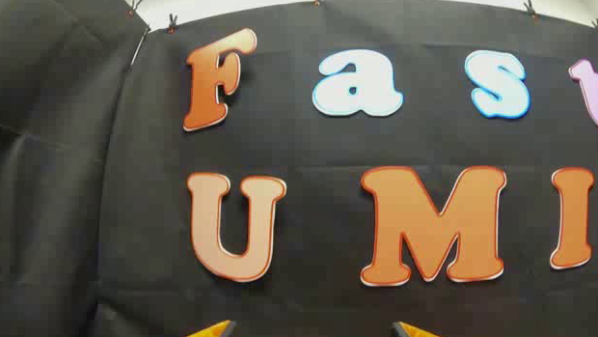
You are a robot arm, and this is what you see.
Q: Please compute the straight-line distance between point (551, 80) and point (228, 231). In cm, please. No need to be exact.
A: 100 cm.
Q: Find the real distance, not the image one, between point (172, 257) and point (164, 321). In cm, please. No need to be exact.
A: 23 cm.
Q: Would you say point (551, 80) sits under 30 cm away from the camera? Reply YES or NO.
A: NO.
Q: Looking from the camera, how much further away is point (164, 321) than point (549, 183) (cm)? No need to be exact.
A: 20 cm.
